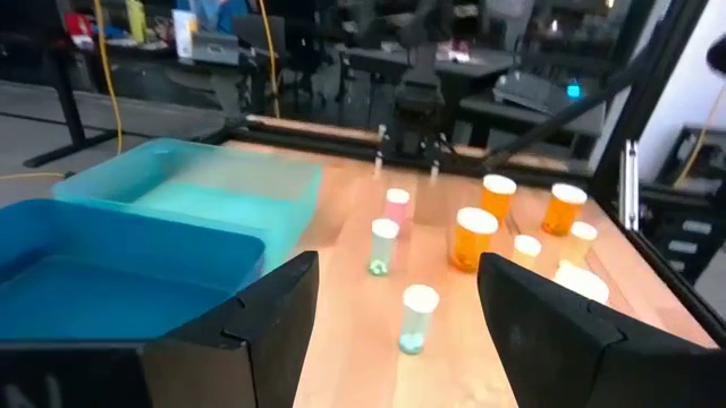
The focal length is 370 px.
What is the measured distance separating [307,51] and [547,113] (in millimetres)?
3084

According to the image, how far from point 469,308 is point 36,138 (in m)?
3.567

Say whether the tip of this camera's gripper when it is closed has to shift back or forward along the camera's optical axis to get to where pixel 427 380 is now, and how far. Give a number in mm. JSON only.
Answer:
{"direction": "forward", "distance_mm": 199}

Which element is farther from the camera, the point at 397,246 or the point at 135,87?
the point at 135,87

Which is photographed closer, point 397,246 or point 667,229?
point 397,246

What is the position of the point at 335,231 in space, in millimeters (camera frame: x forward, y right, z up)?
(492, -42, -32)

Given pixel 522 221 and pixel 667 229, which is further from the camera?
pixel 667 229

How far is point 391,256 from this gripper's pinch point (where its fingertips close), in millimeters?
351

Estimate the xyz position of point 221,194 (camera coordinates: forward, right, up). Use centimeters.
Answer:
(54.7, -21.6, 2.0)

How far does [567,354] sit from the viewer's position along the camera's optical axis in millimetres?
65

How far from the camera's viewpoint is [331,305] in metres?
0.373

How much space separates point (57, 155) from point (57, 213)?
9.376 feet

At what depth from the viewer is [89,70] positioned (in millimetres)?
3493

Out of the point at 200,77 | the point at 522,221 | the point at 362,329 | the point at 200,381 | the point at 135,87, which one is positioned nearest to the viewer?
the point at 200,381

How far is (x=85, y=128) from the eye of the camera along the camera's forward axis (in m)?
2.991

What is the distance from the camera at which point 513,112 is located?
0.952m

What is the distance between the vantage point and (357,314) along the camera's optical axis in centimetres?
36.7

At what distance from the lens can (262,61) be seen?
2098 millimetres

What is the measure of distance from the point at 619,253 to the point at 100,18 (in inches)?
102.17

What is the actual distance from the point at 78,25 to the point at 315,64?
1.978 meters

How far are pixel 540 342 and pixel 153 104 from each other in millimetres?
4399

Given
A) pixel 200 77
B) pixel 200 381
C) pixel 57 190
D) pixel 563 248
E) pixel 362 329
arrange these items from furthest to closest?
pixel 200 77 → pixel 563 248 → pixel 57 190 → pixel 362 329 → pixel 200 381

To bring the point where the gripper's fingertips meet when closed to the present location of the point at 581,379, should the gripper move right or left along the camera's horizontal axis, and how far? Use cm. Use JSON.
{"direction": "right", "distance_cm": 2.6}

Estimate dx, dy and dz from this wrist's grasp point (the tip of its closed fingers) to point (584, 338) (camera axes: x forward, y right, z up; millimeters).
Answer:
(-48, 27, -3)

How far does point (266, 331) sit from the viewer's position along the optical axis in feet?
0.220

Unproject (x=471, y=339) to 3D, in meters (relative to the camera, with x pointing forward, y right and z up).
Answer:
(0.352, 0.101, -0.127)

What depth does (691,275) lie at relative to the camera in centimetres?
68.9
